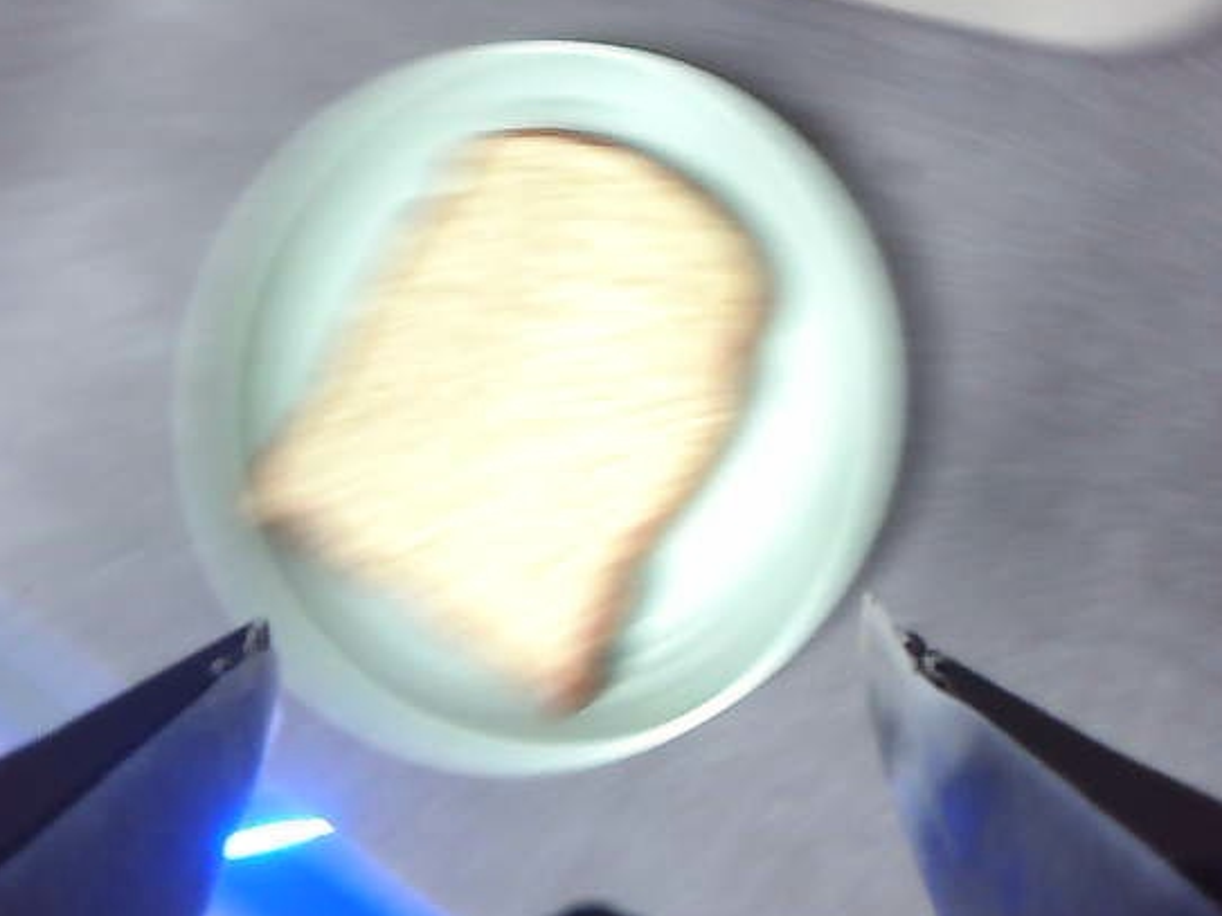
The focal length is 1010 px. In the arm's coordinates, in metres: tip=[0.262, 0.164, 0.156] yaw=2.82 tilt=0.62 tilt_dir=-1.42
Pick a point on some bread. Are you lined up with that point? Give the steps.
Bread: pixel (525, 399)
Going straight down, the gripper lands at: (734, 641)
Error right in the picture: about -0.055 m
Error up in the picture: about 0.064 m
Picture right, in the arm's axes = (cos(yaw), sin(yaw)) = (cos(2.82), sin(2.82)) = (-0.949, 0.316)
Picture up, in the arm's axes = (-sin(yaw), cos(yaw)) = (-0.316, -0.949)
Move = error right * picture right + error up * picture up = -0.055 * (-0.949, 0.316) + 0.064 * (-0.316, -0.949) = (0.032, -0.078) m
New position = tip + move = (0.262, 0.164) + (0.032, -0.078) = (0.294, 0.086) m
Length of the move = sqrt(0.032^2 + (-0.078)^2) = 0.084 m
Lined up (within 0.02 m)? 0.084 >= 0.02, so no
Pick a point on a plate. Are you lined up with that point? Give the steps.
Plate: pixel (766, 550)
Going straight down, the gripper lands at: (734, 641)
Error right in the picture: about 0.008 m
Error up in the picture: about 0.024 m
Picture right, in the arm's axes = (cos(yaw), sin(yaw)) = (cos(2.82), sin(2.82)) = (-0.949, 0.316)
Picture up, in the arm's axes = (-sin(yaw), cos(yaw)) = (-0.316, -0.949)
Move = error right * picture right + error up * picture up = 0.008 * (-0.949, 0.316) + 0.024 * (-0.316, -0.949) = (-0.015, -0.020) m
New position = tip + move = (0.262, 0.164) + (-0.015, -0.020) = (0.247, 0.144) m
Length of the move = sqrt((-0.015)^2 + (-0.020)^2) = 0.025 m
Lined up (within 0.02 m)? 0.025 >= 0.02, so no
